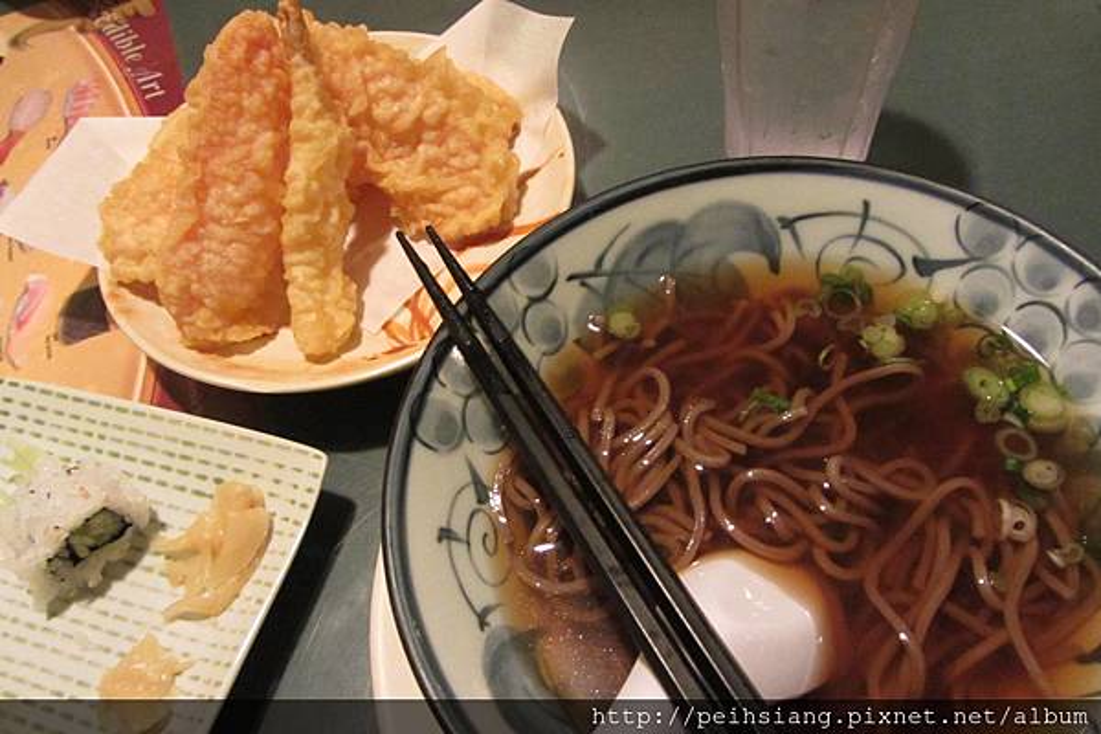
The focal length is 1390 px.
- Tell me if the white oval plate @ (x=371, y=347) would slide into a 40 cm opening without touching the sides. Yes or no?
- Yes
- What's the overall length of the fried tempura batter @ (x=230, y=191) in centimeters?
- Around 13.7 cm
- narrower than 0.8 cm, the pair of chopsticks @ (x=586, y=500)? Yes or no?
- No
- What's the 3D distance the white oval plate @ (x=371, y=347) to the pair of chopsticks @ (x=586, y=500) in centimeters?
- Around 16.2 cm
